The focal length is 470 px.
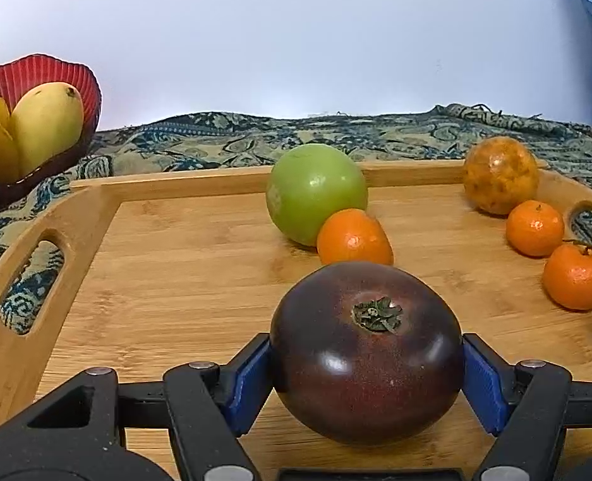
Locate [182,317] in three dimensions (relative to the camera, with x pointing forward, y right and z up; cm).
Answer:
(23.6, -5.9, -3.9)

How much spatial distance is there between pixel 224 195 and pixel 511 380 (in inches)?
10.77

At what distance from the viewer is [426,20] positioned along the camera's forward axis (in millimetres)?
615

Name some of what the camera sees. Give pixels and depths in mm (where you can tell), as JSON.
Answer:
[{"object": "red bowl", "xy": [76, 81]}, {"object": "green apple", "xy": [317, 192], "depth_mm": 254}, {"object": "dark purple tomato", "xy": [365, 350], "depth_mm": 126}, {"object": "wooden tray", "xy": [182, 259], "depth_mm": 279}, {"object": "spotted orange passion fruit", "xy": [500, 173], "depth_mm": 283}]

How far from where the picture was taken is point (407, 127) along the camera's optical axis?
527 millimetres

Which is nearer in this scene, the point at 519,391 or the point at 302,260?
the point at 519,391

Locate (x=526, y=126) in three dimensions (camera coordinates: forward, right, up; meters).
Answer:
(0.529, 0.286, 0.144)

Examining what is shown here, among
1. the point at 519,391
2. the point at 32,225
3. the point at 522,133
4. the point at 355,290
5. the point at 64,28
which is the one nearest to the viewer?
the point at 519,391

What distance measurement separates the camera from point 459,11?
61.0cm

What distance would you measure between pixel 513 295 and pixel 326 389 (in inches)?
6.17

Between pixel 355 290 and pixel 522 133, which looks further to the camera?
pixel 522 133

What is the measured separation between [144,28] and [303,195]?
490 millimetres

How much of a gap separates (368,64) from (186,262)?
485mm

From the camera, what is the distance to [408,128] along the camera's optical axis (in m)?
0.527

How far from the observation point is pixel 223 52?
62.4 centimetres

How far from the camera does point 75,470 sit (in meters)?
0.060

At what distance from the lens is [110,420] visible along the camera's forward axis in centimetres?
7.9

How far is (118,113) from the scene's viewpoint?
652mm
